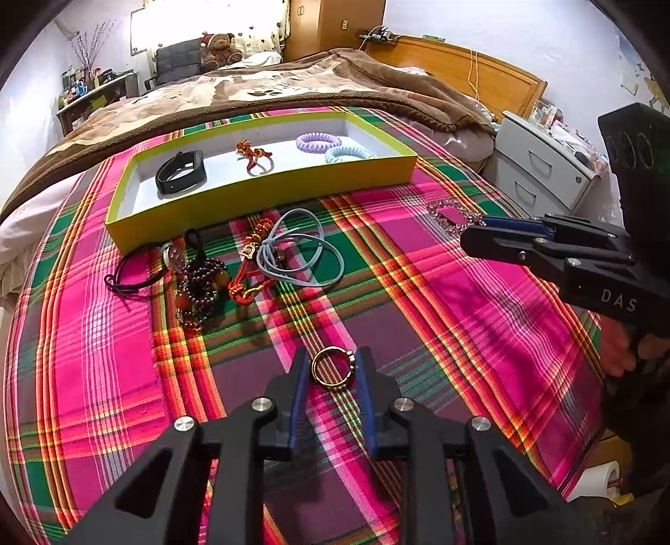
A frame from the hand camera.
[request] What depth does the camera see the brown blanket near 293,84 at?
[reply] 84.4 cm
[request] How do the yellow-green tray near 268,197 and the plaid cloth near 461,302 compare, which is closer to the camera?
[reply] the plaid cloth
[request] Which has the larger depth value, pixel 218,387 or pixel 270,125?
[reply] pixel 270,125
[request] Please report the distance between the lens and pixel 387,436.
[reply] 6.8 cm
